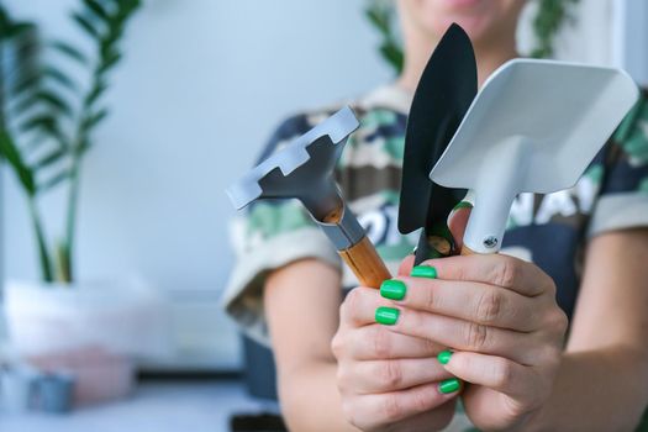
Question: Give your best guess for how wide the white metal trowel at <531, 138> is. Measure in m. Roughly is fine.
Answer: roughly 0.07 m

Question: distance camera the white metal trowel at <531, 138>
Measure in m. Roughly is fine.
Answer: roughly 0.66 m

Question: how far apart the plant pot at <87, 319> and the white metal trowel at <531, 138>
Measure in m. Roughly is fine.
Answer: roughly 0.97 m

Question: What's the depth of the gardening tool at <433, 140> in this frame (m)? Roughly is fine.
Answer: roughly 0.67 m

Question: What's your best estimate of how long the plant pot at <87, 319> is (m)? Roughly is fine.
Answer: roughly 0.19 m

